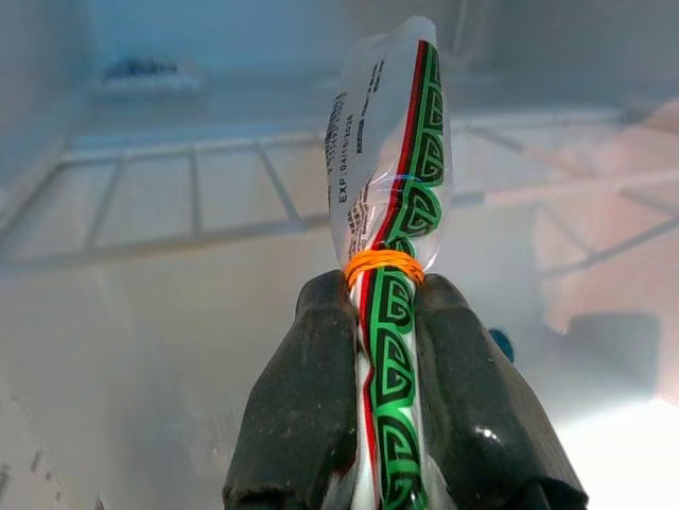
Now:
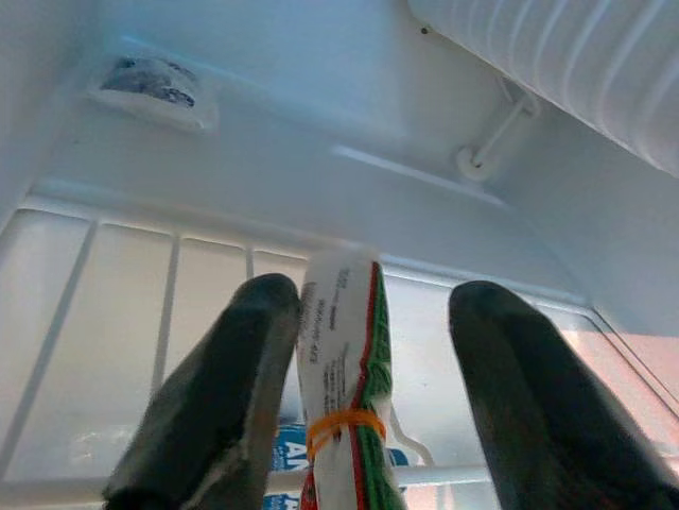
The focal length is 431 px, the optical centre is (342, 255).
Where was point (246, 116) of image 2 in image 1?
[229, 71]
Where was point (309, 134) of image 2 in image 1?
[290, 70]
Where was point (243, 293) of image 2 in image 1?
on the gripper
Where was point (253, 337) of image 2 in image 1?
on the gripper
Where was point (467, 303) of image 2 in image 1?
on the gripper
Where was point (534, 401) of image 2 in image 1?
on the gripper
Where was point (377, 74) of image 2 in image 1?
out of view
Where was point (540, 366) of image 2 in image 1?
on the gripper
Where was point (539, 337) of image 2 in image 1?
on the gripper
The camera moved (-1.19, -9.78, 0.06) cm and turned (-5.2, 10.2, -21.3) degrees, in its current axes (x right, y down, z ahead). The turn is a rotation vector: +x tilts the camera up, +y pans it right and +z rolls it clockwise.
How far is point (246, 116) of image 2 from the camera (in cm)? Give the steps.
In image 1: (229, 71)
Lens distortion: small
With the camera's turn undone = (229, 71) rotated by (5.2, -10.2, 21.3) degrees = (228, -35)
Shift in y = -35 − 116 = -151 px
Pixels from centre = -35 − 255 = -290 px
Depth = (focal length × move down − pixels from centre × move ahead) ÷ shift = (431 × (-9.78) − (-290) × 0.06) ÷ (-151) = (-4215.18 − (-17.4)) ÷ (-151) = -4197.78 ÷ (-151) = 27.8 cm
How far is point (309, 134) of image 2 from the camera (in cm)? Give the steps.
In image 1: (290, 70)
Lens distortion: small
With the camera's turn undone = (290, 70) rotated by (5.2, -10.2, 21.3) degrees = (292, -4)
Shift in y = -4 − 134 = -138 px
Pixels from centre = -4 − 255 = -259 px
Depth = (focal length × move down − pixels from centre × move ahead) ÷ shift = (431 × (-9.78) − (-259) × 0.06) ÷ (-138) = (-4215.18 − (-15.54)) ÷ (-138) = -4199.64 ÷ (-138) = 30.4 cm
